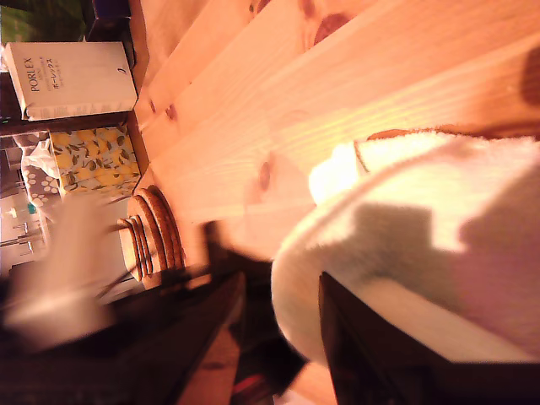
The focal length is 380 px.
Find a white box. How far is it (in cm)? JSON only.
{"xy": [72, 78], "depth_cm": 56.7}
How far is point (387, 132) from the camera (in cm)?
21.0
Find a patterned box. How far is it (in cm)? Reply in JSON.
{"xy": [89, 161], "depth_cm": 65.7}
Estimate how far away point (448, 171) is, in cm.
18.0
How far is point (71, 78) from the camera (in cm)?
56.6
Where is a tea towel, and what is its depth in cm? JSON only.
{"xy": [422, 229], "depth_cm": 19.6}
